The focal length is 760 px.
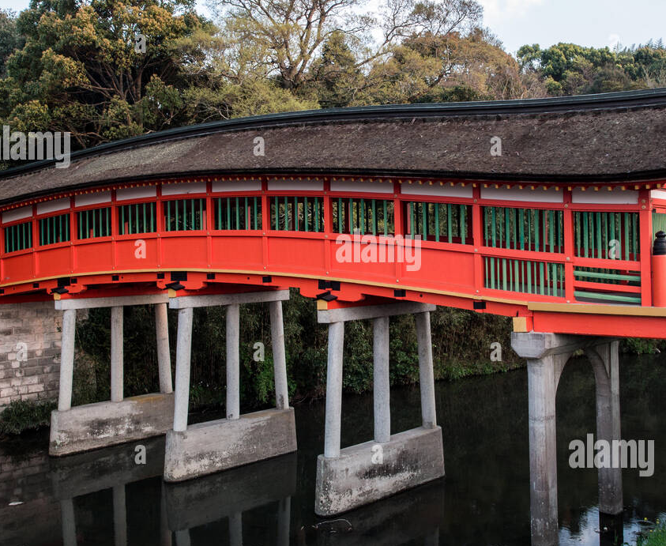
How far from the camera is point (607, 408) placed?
13845 mm

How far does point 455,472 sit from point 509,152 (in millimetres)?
8804

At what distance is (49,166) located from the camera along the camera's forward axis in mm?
22193

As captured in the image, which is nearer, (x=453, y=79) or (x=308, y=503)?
(x=308, y=503)

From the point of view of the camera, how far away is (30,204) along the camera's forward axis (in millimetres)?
20584

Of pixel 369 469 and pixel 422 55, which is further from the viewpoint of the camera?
pixel 422 55

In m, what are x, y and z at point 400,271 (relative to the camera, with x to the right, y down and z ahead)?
(1.25, -0.03, 13.87)

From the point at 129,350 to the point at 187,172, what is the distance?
10.9 m

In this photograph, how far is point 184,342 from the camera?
18.2m

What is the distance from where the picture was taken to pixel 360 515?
1537cm

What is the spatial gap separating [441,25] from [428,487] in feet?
85.9

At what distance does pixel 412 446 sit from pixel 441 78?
21.3 m

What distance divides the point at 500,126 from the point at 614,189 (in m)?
2.73

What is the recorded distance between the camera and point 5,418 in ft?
74.2

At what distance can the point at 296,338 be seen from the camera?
2527cm

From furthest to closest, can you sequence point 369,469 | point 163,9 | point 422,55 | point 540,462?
1. point 422,55
2. point 163,9
3. point 369,469
4. point 540,462

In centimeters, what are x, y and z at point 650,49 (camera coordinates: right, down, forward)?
(2453, -1727, 5771)

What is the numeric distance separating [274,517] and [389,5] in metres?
26.8

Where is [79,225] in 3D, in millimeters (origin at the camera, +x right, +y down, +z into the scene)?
(-6413, -1196, 19744)

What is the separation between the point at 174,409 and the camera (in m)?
19.5

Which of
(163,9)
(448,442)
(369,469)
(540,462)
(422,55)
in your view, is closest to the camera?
(540,462)

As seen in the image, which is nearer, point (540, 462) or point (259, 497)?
point (540, 462)

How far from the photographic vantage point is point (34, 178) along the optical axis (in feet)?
71.0
